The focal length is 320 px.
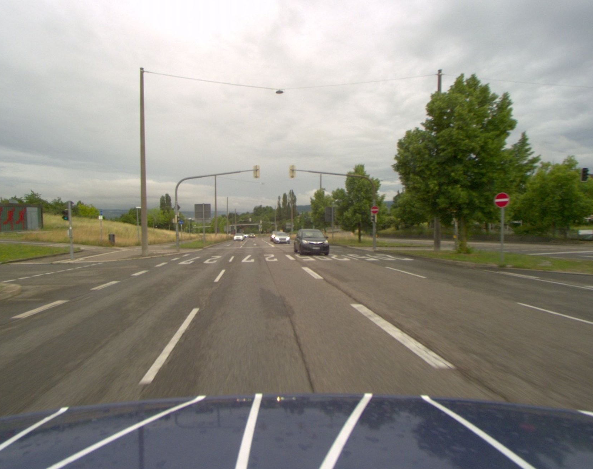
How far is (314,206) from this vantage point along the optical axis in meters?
51.6

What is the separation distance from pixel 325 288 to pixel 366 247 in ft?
71.4

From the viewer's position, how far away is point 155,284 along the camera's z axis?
10093mm

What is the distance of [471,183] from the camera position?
63.8 ft

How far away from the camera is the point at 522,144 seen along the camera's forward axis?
18.0m

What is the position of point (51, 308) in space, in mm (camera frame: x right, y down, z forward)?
(-5697, 1705, 6900)

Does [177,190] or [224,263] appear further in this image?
[177,190]

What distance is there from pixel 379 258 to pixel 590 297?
34.5 feet

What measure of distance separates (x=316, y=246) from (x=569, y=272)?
11.2 meters

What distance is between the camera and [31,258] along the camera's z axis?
15.7m

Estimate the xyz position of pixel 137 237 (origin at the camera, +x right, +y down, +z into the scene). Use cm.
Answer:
(-1911, 33, 3671)

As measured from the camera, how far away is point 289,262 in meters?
16.1

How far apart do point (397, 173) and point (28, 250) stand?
888 inches

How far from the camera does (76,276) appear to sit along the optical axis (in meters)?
11.5

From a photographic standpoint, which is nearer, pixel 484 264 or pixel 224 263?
pixel 484 264

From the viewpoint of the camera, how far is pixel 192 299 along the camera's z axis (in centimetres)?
779

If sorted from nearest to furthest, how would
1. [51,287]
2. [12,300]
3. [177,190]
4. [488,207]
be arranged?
[12,300]
[51,287]
[488,207]
[177,190]

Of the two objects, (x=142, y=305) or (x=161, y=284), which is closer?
(x=142, y=305)

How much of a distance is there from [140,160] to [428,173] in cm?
1683

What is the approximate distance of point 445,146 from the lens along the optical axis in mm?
17338

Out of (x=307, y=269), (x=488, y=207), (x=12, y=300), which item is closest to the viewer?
(x=12, y=300)

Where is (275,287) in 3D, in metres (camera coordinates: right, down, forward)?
(-0.66, 1.53, 9.29)

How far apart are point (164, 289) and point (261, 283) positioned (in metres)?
2.95
